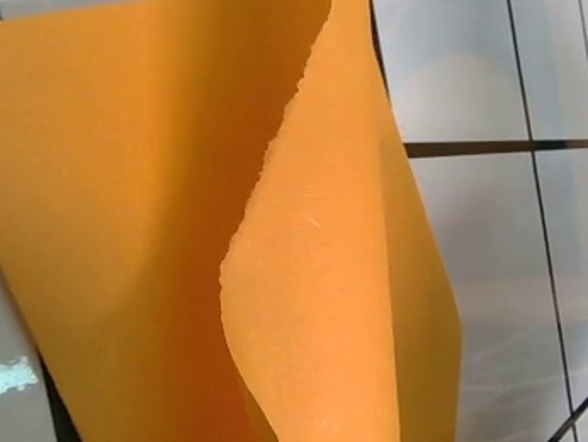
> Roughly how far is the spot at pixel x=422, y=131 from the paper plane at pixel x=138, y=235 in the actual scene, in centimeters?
10.3 centimeters
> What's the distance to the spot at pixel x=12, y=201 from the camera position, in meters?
It's roughly 0.083 meters from the lens.
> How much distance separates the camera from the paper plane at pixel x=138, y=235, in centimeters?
9.4 centimeters, roughly.
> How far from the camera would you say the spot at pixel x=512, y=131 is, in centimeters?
Somewhere near 23.0 centimeters.
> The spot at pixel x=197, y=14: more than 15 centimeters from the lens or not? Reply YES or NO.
NO.
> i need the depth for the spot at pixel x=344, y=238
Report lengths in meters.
Roughly 0.104 meters.
